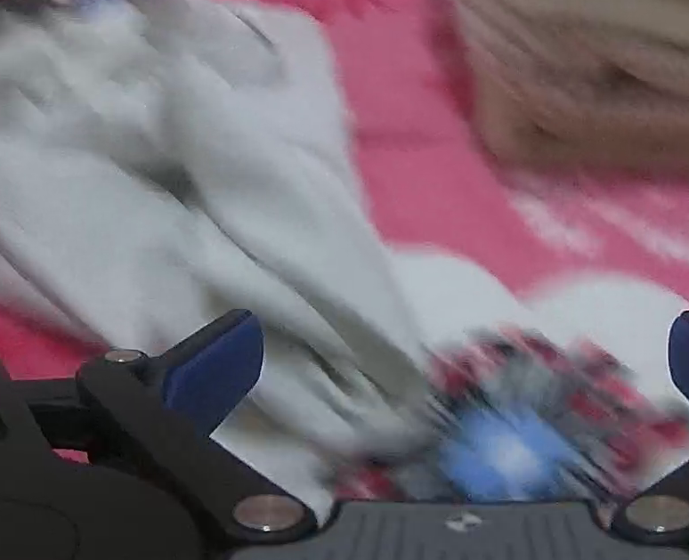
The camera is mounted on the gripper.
How far is point <641, 98> away from point <458, 67>? Answer in centimeters. Leave out the unit. Answer: 21.1
When you look at this picture and think about how far things are from the camera, which would you say is nearer, point <380, 147> or point <458, 67>? Answer: point <380, 147>
what depth is point <641, 98> at
Answer in centimeters. Leave out the unit. Answer: 31.8
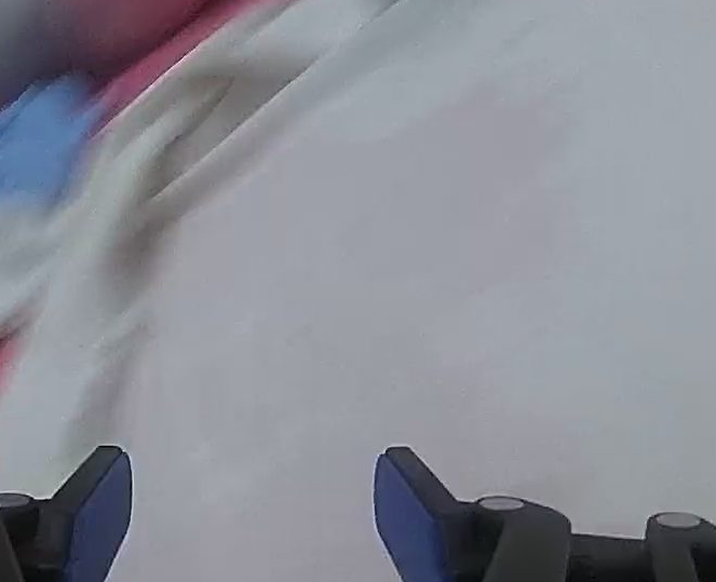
How far is point <486, 360> away from point <539, 94>? Answer in centimeters. Leave out the unit. Answer: 15.2
When you look at this picture and think about how far things are from the camera, which would you say is nearer, point <80, 49> or point <634, 112>? Answer: point <634, 112>
what depth is point <539, 94> at
Answer in centimeters. Leave out the unit. Answer: 34.7
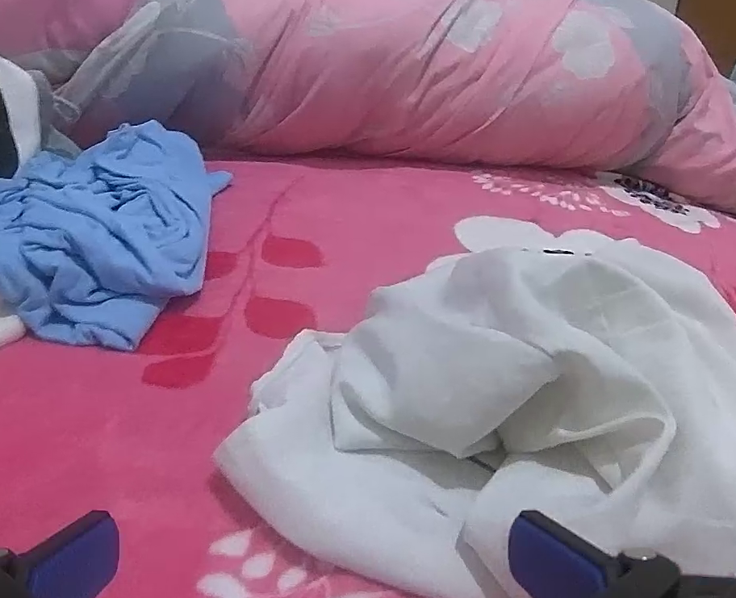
How far is point <541, 326> away from point <332, 338>? Answer in centimeters. Leave out the unit. Answer: 11.7
When you look at this picture and think about how far things are from the camera, which would you say is nearer, point <541, 326> or point <694, 102>? Answer: point <541, 326>
what depth is point <332, 338> at
Answer in centimeters. Leave out the unit. Answer: 30.7
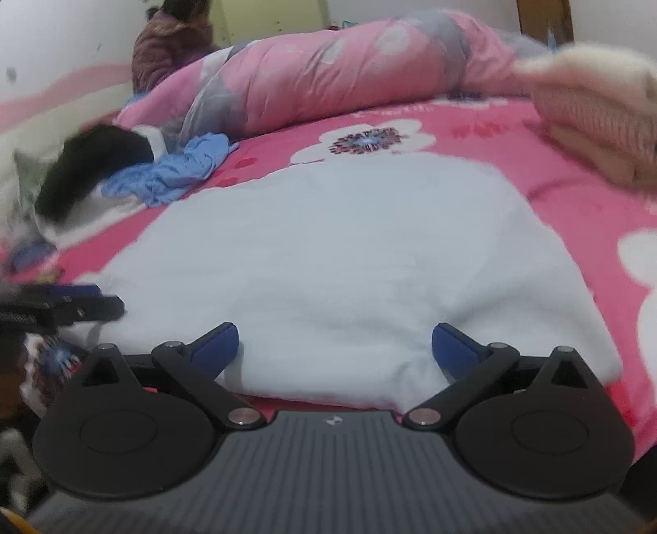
How far is point <265, 344> away from point <340, 59>? Answer in centimeters. Leave out the unit. Answer: 69.6
When you look at this picture and think about how far things are from the camera, which would you say is nearer, point <440, 83> or point <138, 158>? Answer: point <138, 158>
what depth is point <514, 283> at
Answer in centimeters. Leave out the unit. Answer: 14.1
